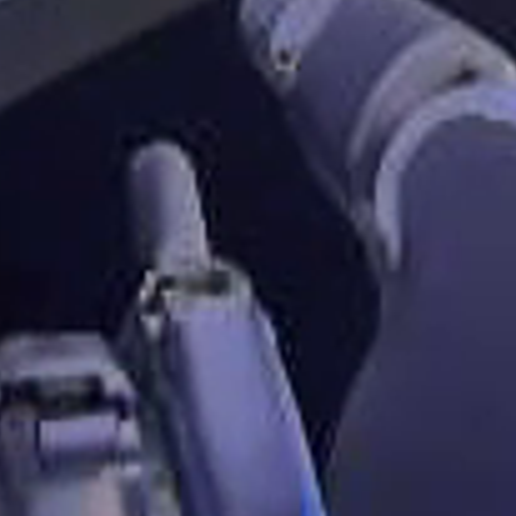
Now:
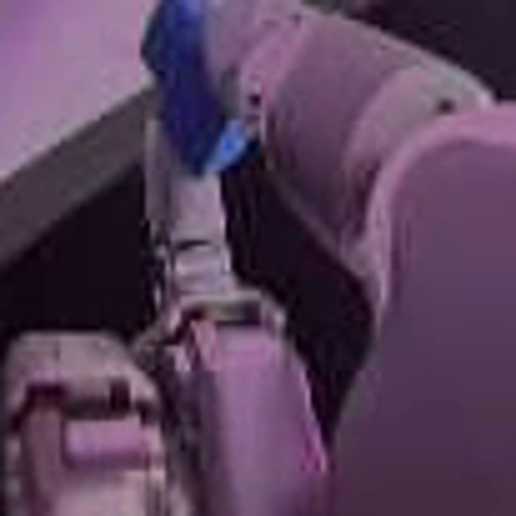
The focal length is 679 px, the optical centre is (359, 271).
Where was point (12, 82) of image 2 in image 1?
out of view
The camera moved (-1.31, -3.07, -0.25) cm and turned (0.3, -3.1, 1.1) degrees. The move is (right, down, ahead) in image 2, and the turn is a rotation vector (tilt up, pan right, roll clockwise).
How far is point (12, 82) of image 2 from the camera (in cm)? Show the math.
In image 1: out of view, so can't triangulate
Depth by eye ≈ 14.6 cm
